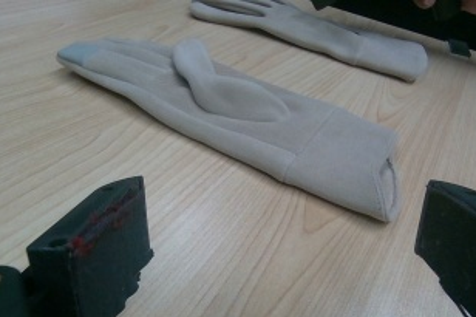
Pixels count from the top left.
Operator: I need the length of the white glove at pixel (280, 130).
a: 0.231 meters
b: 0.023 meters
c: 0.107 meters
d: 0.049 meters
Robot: a
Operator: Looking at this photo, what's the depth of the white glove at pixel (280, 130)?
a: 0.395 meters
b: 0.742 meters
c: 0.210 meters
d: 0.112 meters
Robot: c
